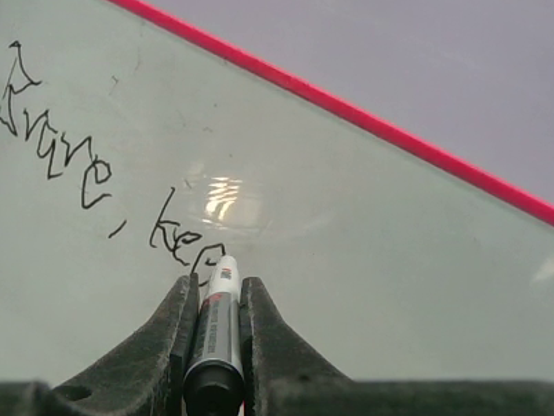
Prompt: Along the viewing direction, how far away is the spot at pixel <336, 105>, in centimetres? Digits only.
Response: 20.8

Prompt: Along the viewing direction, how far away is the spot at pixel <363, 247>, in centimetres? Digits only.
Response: 21.0

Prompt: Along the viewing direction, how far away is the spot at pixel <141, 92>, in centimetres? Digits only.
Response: 23.0

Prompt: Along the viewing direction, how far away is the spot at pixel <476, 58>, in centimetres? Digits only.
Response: 53.6

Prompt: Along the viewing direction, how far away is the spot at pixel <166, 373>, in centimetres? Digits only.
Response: 8.3

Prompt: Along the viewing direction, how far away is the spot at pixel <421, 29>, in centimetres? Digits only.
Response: 54.7

